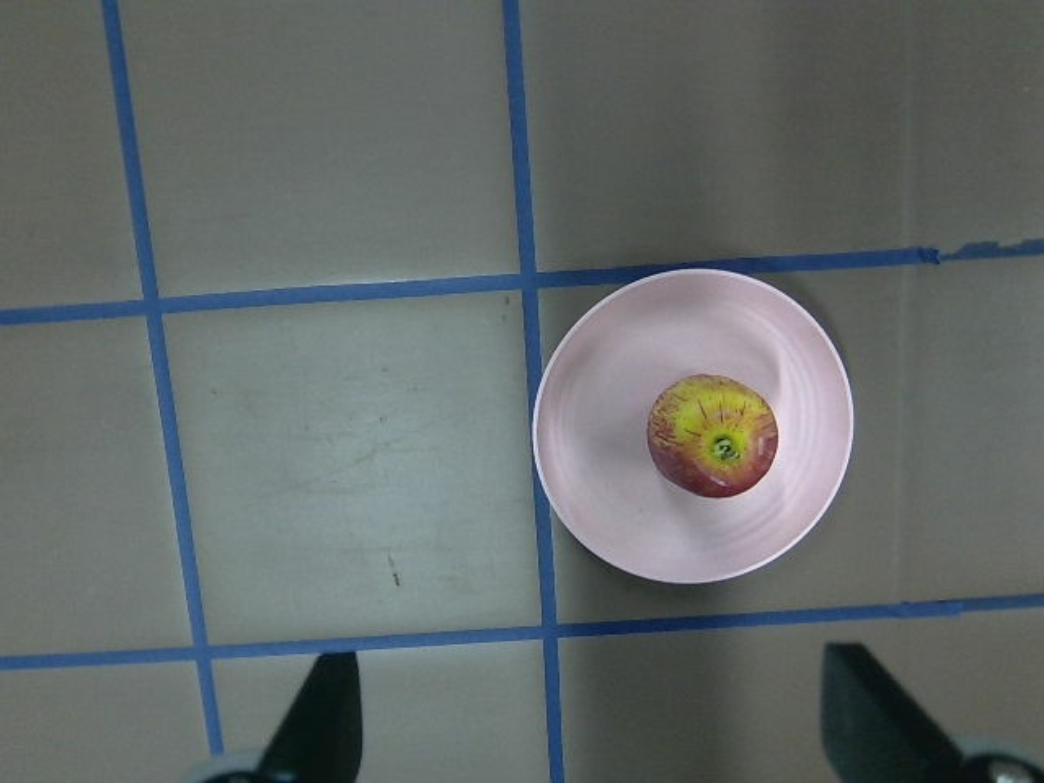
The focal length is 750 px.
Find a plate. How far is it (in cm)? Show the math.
Pixel: (669, 327)
Endpoints: (579, 540), (806, 313)
Apparent size = sqrt((806 - 579)**2 + (540 - 313)**2) = 321 px
True size ~ 19.9 cm
Depth = focal length * true size / apparent size = 750 * 19.9 / 321 = 46.5 cm
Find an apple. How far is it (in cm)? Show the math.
Pixel: (712, 433)
Endpoints: (652, 406), (771, 465)
Apparent size = sqrt((771 - 652)**2 + (465 - 406)**2) = 133 px
True size ~ 7.4 cm
Depth = focal length * true size / apparent size = 750 * 7.4 / 133 = 41.7 cm
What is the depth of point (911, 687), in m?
0.53
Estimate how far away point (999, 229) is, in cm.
47.4
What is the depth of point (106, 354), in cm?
48.7
